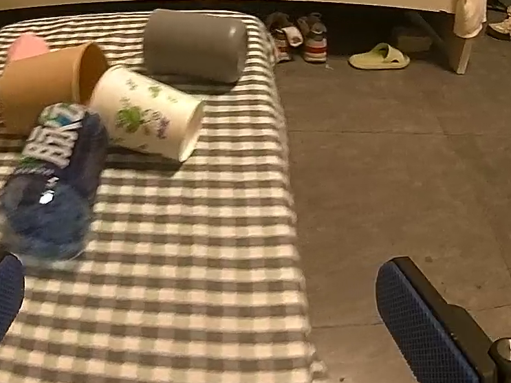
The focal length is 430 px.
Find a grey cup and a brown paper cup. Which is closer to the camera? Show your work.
Grey cup: pixel (194, 46), depth ≈ 42.3 cm
Brown paper cup: pixel (51, 95), depth ≈ 33.7 cm
Comparison: 33.7 < 42.3
Closer to the camera: brown paper cup
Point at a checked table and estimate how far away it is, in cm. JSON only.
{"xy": [174, 290], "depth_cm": 26.6}
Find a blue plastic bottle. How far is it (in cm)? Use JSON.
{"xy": [58, 184], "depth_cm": 26.3}
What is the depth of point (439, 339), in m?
0.072
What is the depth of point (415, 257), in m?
0.842
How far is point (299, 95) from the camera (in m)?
1.333
